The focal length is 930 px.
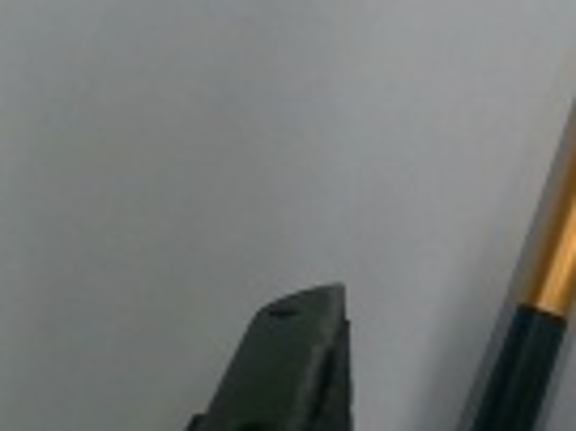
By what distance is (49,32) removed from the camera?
0.146m

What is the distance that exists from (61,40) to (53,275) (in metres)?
0.035

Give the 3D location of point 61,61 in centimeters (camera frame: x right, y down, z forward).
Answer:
(-3.2, -2.2, 14.5)

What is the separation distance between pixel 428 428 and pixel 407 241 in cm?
2.7

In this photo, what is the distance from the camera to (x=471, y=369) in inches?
5.14

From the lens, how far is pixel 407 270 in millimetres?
134

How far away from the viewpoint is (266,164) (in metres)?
0.139

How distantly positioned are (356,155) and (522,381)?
4.1 cm

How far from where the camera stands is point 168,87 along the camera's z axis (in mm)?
142

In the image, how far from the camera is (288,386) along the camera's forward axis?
0.081 meters

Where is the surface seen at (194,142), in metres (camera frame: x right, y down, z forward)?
(-0.013, -0.010, 0.141)

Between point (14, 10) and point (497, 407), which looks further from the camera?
point (14, 10)

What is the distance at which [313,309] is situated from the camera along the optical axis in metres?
0.097

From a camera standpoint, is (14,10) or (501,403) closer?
(501,403)

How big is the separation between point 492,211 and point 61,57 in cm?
6.7

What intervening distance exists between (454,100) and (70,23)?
2.27 inches

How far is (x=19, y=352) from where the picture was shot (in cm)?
14.2

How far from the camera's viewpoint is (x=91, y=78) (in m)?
0.144

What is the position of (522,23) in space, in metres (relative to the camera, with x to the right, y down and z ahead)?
(0.034, -0.028, 0.135)
